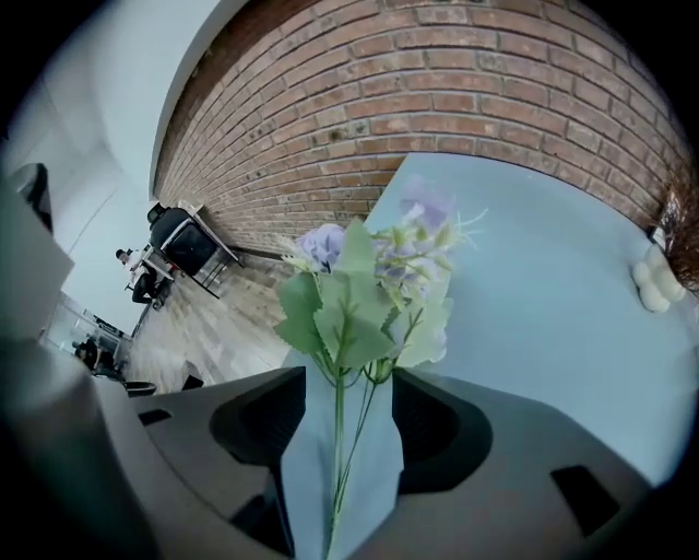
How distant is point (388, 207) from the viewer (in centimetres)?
27.0

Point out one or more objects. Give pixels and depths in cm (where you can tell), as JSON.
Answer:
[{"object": "flowers", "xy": [359, 294], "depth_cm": 7.6}, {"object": "blue table", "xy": [525, 306]}]

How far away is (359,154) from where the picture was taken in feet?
1.567

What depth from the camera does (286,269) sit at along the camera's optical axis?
141.6 centimetres

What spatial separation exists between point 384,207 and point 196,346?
6.415 ft

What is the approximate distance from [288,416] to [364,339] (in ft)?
0.191

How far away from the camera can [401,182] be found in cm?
31.2

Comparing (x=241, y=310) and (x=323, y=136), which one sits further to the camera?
(x=241, y=310)

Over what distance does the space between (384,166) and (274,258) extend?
4.412 ft

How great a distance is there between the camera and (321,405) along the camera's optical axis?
0.138 m

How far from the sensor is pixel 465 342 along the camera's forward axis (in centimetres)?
13.3

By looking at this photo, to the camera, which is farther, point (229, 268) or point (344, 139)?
point (229, 268)

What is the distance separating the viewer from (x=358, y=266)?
7.3cm

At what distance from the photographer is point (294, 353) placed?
16.9 centimetres

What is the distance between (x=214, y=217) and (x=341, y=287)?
2025 millimetres

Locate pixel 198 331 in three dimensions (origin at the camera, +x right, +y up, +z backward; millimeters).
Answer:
(-1500, -471, -1350)

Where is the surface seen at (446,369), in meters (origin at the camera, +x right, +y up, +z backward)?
(0.091, -0.074, -0.127)

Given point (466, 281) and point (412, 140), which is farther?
point (412, 140)
